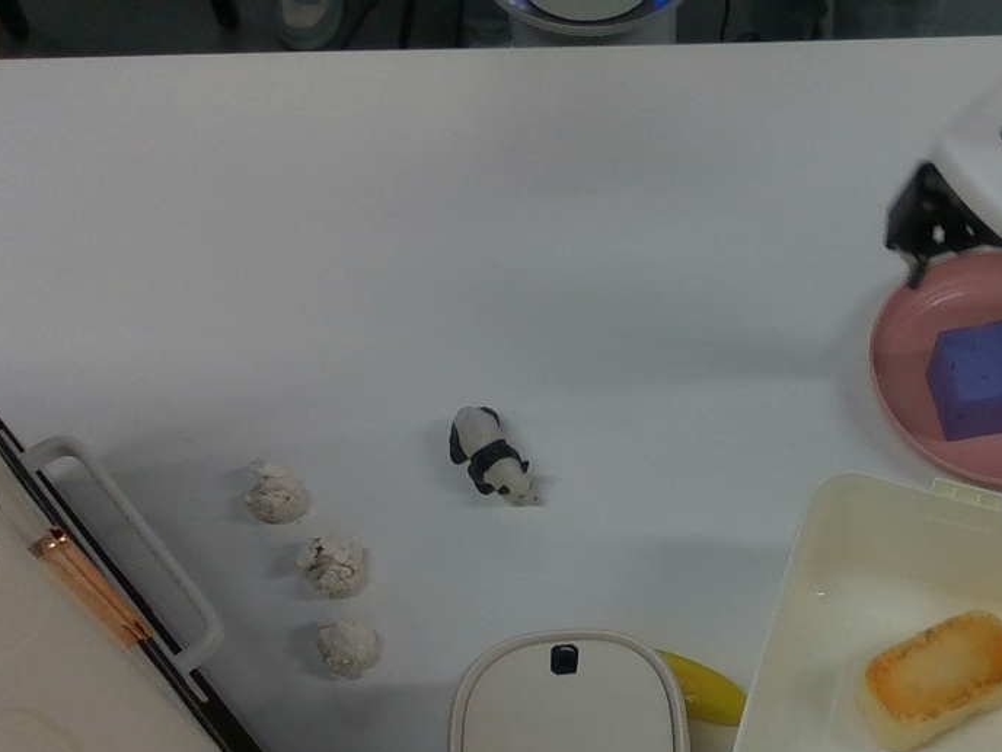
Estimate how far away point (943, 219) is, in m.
0.797
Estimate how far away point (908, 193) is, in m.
0.774
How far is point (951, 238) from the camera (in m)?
0.781
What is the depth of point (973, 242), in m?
0.774
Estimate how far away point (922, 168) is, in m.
0.754
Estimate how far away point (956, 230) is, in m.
0.783
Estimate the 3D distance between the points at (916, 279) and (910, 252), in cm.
2.5
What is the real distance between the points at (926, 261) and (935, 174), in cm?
7.0
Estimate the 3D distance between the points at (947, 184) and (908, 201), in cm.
2.8
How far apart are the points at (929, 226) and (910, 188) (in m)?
0.041
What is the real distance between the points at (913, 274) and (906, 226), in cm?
5.9
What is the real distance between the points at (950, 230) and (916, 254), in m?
0.027
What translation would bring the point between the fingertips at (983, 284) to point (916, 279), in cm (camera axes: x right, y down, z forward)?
-4.7, 0.0, -1.8
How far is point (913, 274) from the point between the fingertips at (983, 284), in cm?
5.3
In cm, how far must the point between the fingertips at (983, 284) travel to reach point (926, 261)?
5.9
